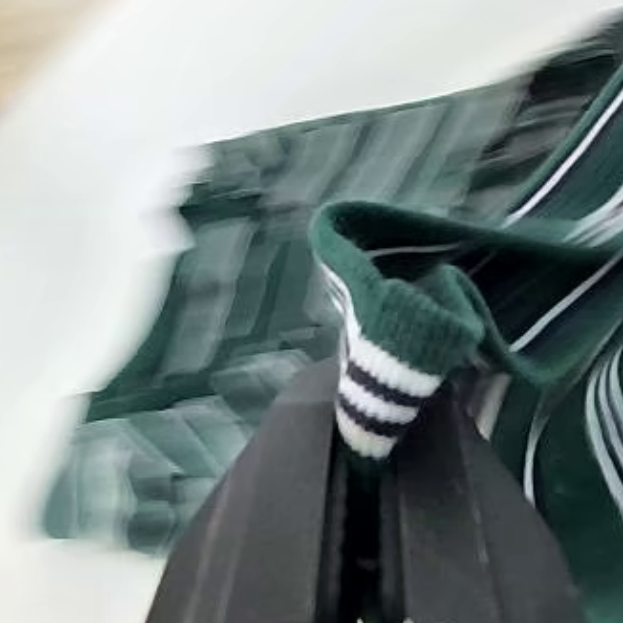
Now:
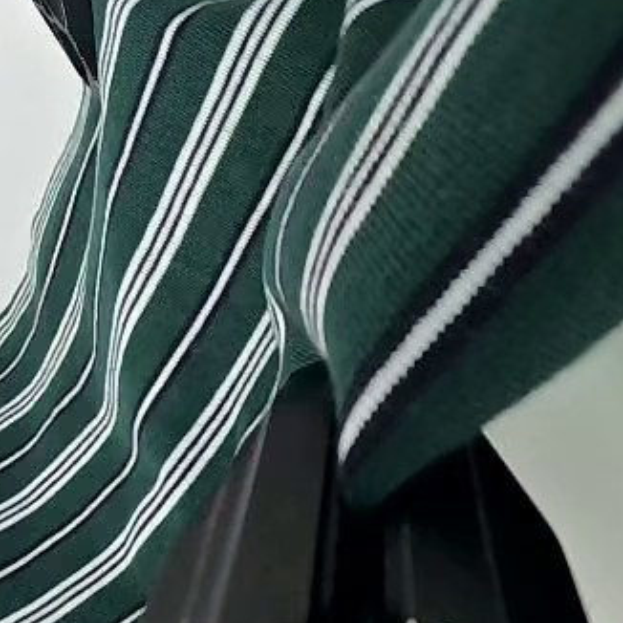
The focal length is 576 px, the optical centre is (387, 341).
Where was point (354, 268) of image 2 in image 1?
moved
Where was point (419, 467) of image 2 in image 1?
moved
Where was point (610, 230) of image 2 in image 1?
moved
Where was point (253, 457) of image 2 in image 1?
on the gripper
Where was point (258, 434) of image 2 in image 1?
on the gripper
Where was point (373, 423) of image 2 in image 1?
moved
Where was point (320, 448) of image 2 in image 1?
on the gripper
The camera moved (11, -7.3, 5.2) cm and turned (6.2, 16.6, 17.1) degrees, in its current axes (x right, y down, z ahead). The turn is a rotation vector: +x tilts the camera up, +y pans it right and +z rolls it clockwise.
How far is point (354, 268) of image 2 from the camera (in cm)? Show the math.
Same point in image 1: it moved, so can't triangulate
Depth by eye ~ 6.5 cm
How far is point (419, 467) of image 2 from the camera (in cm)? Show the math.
Same point in image 1: it moved, so can't triangulate
Depth by eye ~ 6.4 cm
